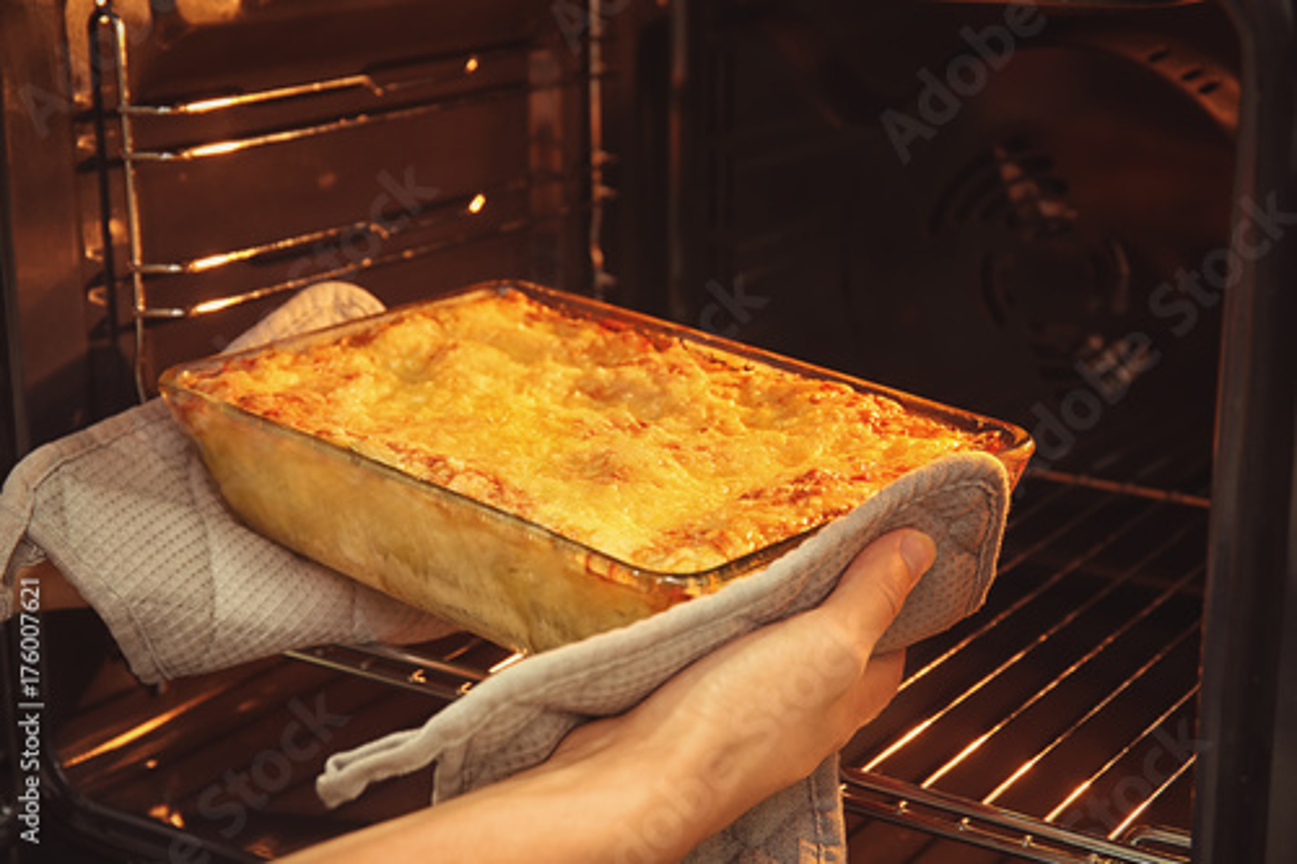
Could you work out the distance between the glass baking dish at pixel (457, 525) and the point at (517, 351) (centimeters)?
Just about 18.0 centimeters.
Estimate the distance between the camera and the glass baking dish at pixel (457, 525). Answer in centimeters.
Its depth is about 99.4 centimeters.
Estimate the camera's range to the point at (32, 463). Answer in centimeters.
106.2 centimeters from the camera.
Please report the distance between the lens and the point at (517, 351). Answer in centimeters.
Depth: 115.9 centimeters.
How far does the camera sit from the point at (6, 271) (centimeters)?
Close to 106.4 centimeters.
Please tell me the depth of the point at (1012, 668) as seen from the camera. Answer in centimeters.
Roughly 121.0 centimeters.
